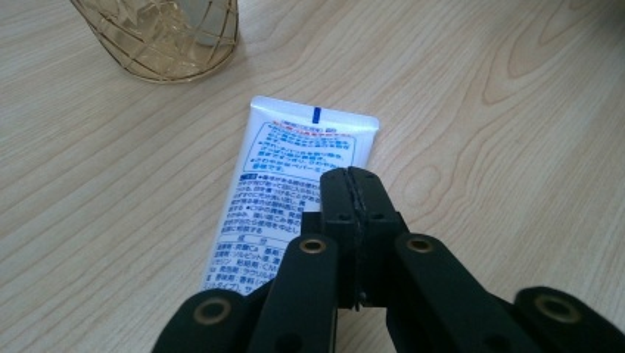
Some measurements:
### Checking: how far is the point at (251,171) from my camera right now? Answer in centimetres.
12.0

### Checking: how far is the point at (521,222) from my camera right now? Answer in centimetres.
14.1

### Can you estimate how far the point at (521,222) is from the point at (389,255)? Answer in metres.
0.099

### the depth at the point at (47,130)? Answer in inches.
5.9

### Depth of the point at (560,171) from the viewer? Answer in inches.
6.1

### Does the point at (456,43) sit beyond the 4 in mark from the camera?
yes

